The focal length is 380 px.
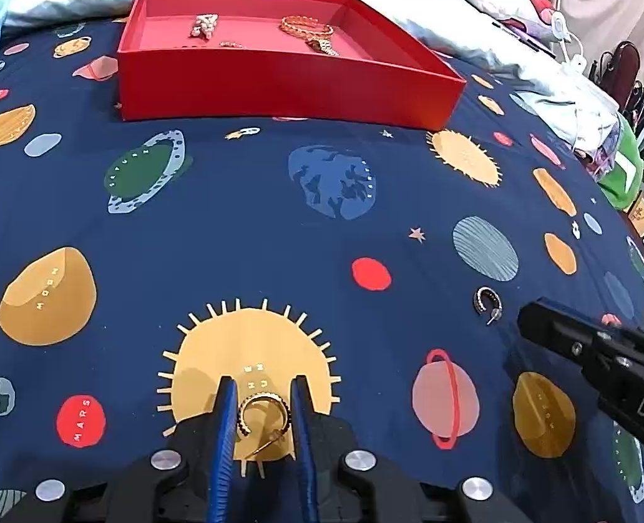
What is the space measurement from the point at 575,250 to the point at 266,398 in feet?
0.863

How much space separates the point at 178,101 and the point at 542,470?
0.282 metres

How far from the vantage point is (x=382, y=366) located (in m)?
0.154

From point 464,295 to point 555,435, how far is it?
90 mm

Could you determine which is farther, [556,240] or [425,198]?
[556,240]

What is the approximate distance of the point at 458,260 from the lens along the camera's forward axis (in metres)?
0.206

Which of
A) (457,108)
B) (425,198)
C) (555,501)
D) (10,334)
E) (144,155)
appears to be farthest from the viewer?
(457,108)

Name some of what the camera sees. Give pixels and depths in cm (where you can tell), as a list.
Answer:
- gold hoop earring (262, 419)
- red tray (286, 87): 22.4 cm
- bracelet (307, 28)

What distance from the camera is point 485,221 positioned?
23.5 cm

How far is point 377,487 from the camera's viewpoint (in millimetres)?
68

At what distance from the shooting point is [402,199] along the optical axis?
0.728 feet

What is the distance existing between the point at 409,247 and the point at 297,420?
127mm

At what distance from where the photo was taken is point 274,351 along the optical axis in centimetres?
14.4

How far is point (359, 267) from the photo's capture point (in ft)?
0.597

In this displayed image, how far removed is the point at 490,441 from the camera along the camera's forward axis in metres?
0.145

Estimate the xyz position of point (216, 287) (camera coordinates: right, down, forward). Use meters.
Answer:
(-0.043, 0.010, 0.153)

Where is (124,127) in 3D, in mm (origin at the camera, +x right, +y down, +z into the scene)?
(-116, -84, 201)

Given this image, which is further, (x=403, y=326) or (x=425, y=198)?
(x=425, y=198)
